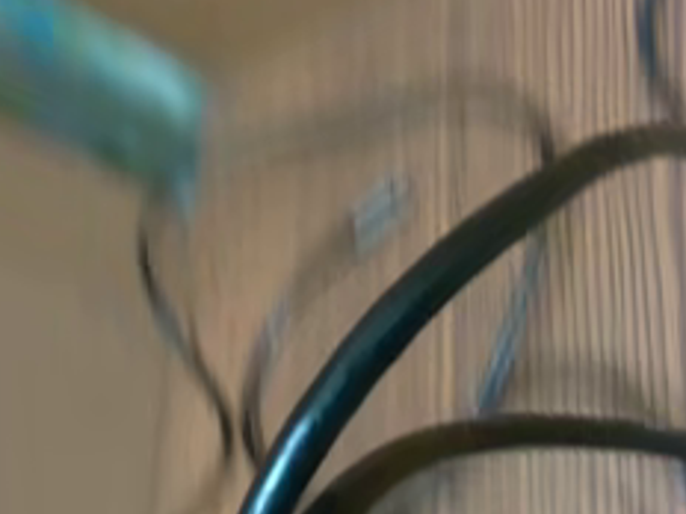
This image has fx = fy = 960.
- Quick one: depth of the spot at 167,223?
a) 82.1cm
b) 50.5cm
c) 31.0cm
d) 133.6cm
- b
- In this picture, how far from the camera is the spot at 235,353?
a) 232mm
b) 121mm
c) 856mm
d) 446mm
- d
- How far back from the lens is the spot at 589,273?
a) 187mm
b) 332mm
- b
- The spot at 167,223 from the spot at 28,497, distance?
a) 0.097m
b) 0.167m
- b
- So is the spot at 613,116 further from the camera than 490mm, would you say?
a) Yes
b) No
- b
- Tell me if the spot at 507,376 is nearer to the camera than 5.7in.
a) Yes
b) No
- b
